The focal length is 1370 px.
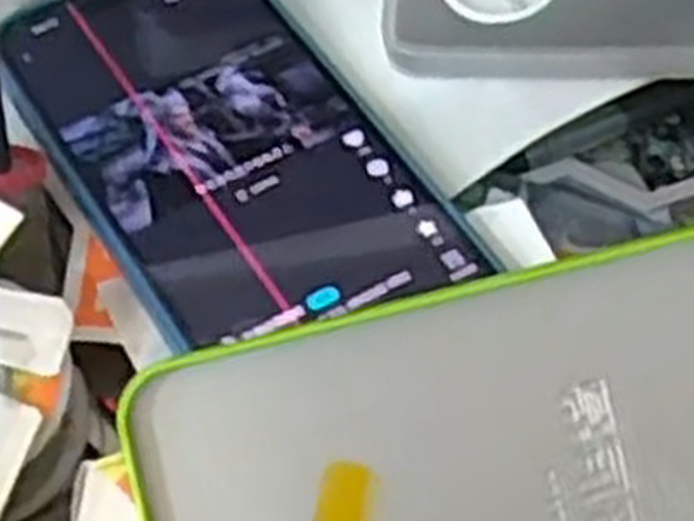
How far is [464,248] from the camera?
1.151ft

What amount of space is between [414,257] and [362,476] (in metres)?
0.080

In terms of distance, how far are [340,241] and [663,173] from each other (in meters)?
0.100

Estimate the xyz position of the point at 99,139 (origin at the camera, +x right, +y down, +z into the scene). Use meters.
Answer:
(-0.067, -0.033, 0.367)

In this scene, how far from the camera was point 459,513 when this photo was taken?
292 mm

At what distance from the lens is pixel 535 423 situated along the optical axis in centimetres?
29.4

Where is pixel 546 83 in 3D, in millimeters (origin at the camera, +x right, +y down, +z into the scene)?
(55, -48, 373)

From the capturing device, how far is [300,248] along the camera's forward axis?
1.150 feet

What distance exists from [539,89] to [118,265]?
0.123m

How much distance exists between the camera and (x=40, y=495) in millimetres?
325

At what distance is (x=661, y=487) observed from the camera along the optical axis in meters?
0.332

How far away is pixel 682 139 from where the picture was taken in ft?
1.297

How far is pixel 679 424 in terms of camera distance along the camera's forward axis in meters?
0.331

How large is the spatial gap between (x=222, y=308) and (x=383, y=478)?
0.072 m

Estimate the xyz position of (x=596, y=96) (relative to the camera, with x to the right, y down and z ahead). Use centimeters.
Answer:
(6.9, -4.5, 37.5)

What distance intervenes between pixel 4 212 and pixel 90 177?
0.105 feet

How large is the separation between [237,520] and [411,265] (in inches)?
3.52

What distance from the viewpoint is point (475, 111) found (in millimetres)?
374
